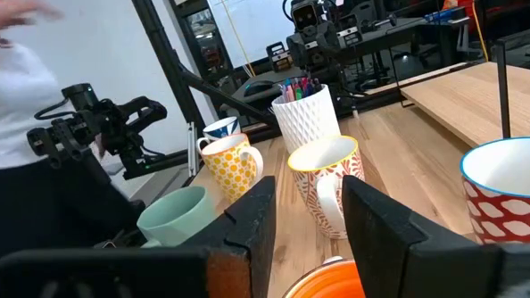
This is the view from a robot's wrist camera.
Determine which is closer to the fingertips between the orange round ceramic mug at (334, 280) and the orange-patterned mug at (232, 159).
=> the orange round ceramic mug
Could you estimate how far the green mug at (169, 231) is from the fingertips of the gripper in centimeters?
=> 26.8 centimetres
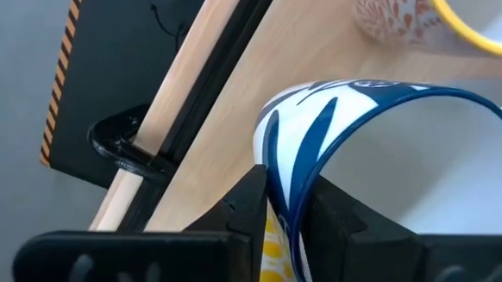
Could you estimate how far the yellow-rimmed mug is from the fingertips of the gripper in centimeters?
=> 17.1 centimetres
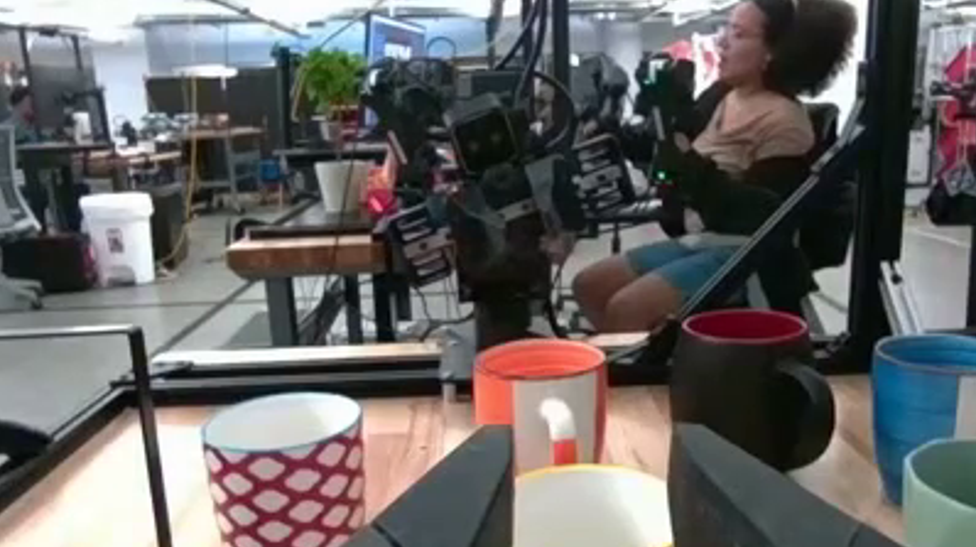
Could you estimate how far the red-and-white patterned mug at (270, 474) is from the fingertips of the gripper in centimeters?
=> 31.4 centimetres
